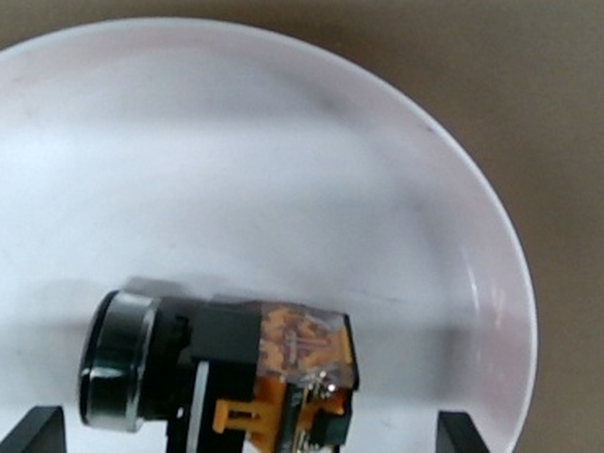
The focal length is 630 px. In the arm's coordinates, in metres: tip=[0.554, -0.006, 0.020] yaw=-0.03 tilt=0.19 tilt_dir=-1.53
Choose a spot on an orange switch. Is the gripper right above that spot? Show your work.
Orange switch: pixel (221, 385)
Going straight down, the gripper lands at: (256, 426)
Offset right in the image: about -0.008 m
Offset up in the image: about 0.020 m
Image right, in the arm's axes = (cos(yaw), sin(yaw)) = (cos(-0.03), sin(-0.03)) = (1.000, -0.030)
Image up, in the arm's axes = (-sin(yaw), cos(yaw)) = (0.030, 1.000)
Move = offset right * image right + offset up * image up = -0.008 * (1.000, -0.030) + 0.020 * (0.030, 1.000) = (-0.007, 0.020) m
Target = tip + move = (0.554, -0.006) + (-0.007, 0.020) = (0.547, 0.014) m
Distance to move = sqrt((-0.007)^2 + 0.020^2) = 0.021 m
Lined up (within 0.02 m)? 0.021 >= 0.02, so no
